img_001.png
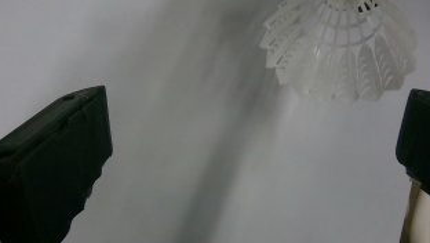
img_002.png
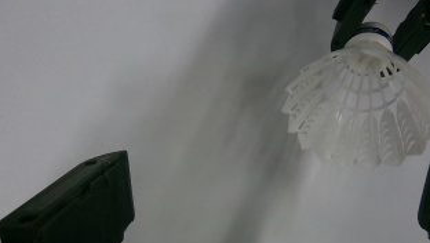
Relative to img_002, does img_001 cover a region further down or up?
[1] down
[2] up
1
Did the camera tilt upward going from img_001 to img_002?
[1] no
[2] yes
2
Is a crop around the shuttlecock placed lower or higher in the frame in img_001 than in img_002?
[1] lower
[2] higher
2
